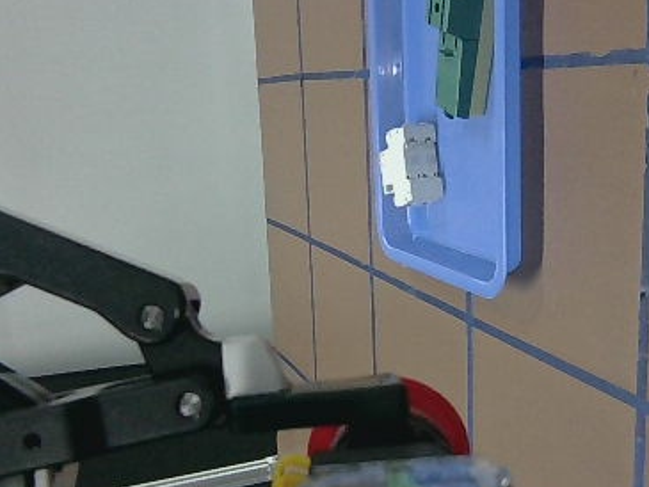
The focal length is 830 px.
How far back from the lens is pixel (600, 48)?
22.2 inches
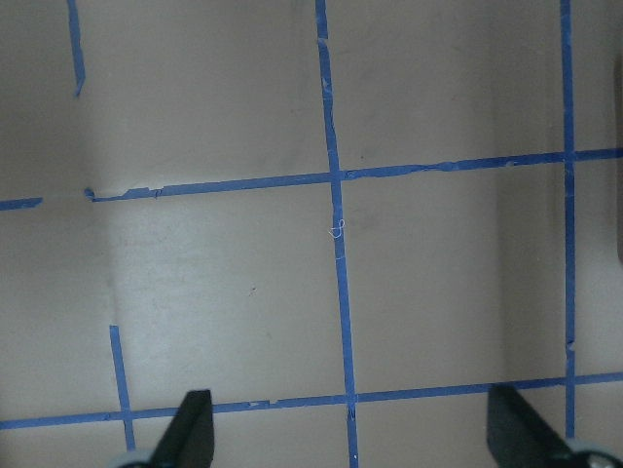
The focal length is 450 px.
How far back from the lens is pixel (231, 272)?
18.6 inches
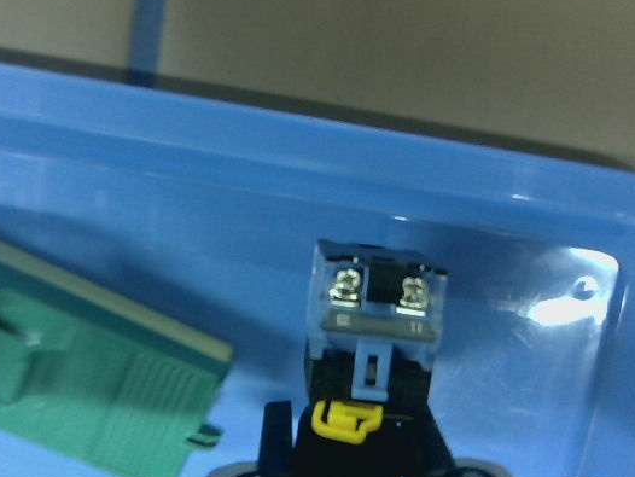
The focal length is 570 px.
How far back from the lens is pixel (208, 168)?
6.6 inches
